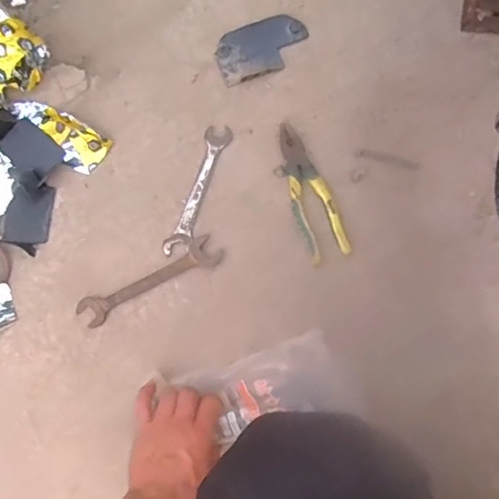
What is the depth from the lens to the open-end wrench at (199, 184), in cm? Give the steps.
Edges: (215, 129), (167, 255)
True span across the view ≈ 18.4 cm
Span in pixels = √((215 − 167)² + (255 − 129)²) = 135 px
Focal length ≈ 510 px
Distance = focal length × true span / span in pixels = 510 × 18.4 / 135 = 69.5 cm
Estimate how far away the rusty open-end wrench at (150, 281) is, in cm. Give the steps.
Edges: (90, 321), (224, 252)
True span across the view ≈ 19.7 cm
Span in pixels = √((224 − 90)² + (321 − 252)²) = 151 px
Distance = focal length × true span / span in pixels = 510 × 19.7 / 151 = 66.5 cm
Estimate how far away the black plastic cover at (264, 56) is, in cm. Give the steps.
Edges: (216, 63), (307, 32)
True span across the view ≈ 13.8 cm
Span in pixels = √((307 − 216)² + (63 − 32)²) = 96 px
Distance = focal length × true span / span in pixels = 510 × 13.8 / 96 = 73.3 cm
